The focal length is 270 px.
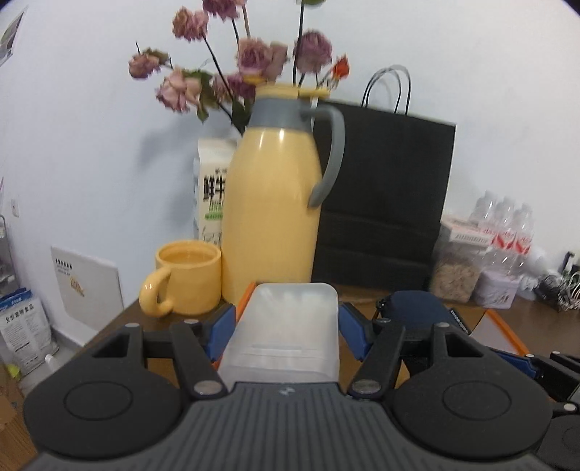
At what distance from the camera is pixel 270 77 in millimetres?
344

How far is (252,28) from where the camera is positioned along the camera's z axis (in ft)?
1.564

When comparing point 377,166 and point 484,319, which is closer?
point 484,319

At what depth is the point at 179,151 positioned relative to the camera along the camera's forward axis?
0.596 m

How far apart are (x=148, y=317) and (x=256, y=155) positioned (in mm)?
260

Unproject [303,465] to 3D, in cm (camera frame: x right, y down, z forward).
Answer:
(0.3, 4.0, 3.7)

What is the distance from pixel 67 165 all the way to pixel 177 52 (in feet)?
1.766

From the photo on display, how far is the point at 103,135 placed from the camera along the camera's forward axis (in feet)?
2.011

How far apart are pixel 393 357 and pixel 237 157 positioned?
31.7 cm

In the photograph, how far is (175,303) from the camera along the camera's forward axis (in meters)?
0.341

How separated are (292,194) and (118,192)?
0.598 m

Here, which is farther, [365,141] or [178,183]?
[178,183]

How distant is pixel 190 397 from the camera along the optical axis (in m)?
0.056

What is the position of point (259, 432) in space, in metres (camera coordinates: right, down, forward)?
(-0.006, 0.039, 0.045)

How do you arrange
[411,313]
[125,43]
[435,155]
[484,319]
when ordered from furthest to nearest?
[125,43] → [435,155] → [484,319] → [411,313]

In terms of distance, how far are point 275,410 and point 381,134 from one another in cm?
46.2

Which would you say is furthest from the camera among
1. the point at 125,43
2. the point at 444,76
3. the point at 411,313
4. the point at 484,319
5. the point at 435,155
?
the point at 125,43

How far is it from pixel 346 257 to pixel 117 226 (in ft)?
2.138

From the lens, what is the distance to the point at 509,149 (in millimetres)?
459

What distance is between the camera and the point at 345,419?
4.9cm

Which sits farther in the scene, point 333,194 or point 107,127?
point 107,127

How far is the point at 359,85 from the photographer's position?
489 mm

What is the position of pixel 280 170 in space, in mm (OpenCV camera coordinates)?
(-10, -86, 321)
